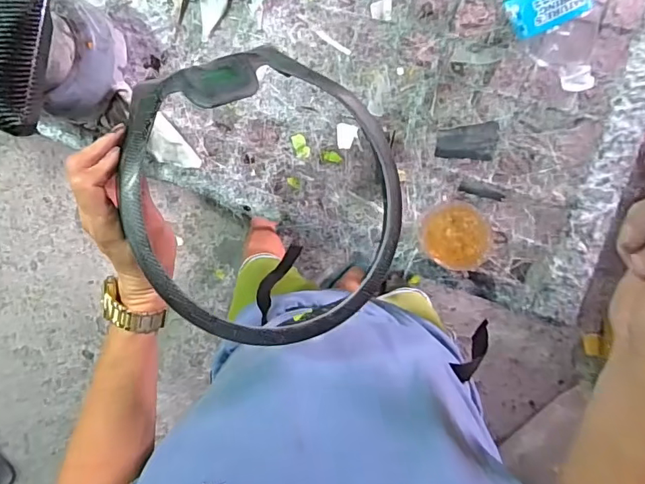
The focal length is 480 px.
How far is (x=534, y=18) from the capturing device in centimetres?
54.8

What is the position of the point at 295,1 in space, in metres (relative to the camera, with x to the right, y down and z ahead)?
(-0.038, -0.333, 0.641)

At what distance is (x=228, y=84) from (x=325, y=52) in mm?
328

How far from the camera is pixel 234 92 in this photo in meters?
0.352

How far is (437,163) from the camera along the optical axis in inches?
25.21

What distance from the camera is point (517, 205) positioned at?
633mm

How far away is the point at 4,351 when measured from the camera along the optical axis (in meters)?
1.474

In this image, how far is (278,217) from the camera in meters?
0.670

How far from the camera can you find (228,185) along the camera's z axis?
0.671 m

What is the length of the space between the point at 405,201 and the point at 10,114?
18.67 inches

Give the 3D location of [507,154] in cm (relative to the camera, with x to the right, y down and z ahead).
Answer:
(22.4, -11.2, 62.8)

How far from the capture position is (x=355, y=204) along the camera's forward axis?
65.1 centimetres

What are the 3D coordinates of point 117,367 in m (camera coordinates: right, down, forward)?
(-0.173, 0.104, 0.398)

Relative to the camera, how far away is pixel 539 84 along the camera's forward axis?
24.12 inches

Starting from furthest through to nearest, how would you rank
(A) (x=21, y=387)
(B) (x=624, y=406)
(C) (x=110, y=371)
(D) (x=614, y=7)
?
(A) (x=21, y=387)
(D) (x=614, y=7)
(C) (x=110, y=371)
(B) (x=624, y=406)

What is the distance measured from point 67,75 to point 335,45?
35.3 cm

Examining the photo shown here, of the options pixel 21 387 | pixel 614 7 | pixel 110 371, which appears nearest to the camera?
pixel 110 371

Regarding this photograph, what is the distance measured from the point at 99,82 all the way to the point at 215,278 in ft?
2.972

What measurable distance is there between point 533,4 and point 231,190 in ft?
1.392

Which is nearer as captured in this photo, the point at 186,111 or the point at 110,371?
the point at 110,371

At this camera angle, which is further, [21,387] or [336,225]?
[21,387]

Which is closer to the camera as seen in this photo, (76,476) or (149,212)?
(149,212)

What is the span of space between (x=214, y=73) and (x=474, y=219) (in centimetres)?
37.3
